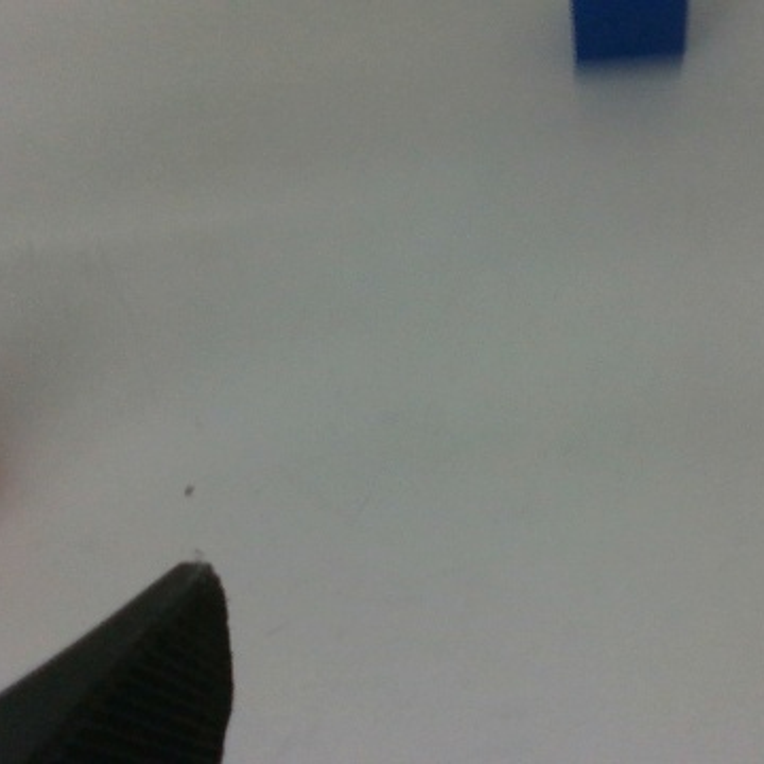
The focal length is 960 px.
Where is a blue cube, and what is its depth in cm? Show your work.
Pixel: (633, 32)
Opposite edges: (574, 31), (684, 31)
Apparent size = 684 − 574 = 110 px
Physical size ≈ 5.0 cm
Depth = focal length × physical size / apparent size = 960 × 5.0 / 110 = 43.6 cm
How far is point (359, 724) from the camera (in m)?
0.349
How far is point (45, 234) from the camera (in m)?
0.465
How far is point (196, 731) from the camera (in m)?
0.108
